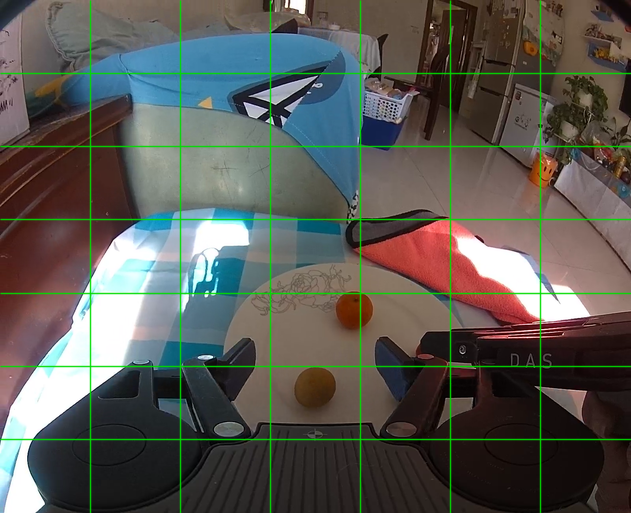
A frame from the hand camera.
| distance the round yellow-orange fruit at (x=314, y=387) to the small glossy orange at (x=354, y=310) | 78 millimeters |
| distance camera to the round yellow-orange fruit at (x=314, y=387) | 190 millimeters |
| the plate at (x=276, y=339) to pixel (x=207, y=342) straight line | 59 millimeters |
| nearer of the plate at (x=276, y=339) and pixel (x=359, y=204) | the plate at (x=276, y=339) |
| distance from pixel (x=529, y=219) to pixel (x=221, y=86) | 1674 millimeters |
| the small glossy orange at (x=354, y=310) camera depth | 243 millimeters |
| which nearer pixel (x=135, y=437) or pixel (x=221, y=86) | pixel (x=135, y=437) |
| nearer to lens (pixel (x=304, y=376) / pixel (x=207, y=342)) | pixel (x=304, y=376) |
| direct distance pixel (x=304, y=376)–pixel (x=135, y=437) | 148 millimeters |
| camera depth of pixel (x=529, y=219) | 1321 millimeters |
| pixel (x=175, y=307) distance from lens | 258 millimeters |
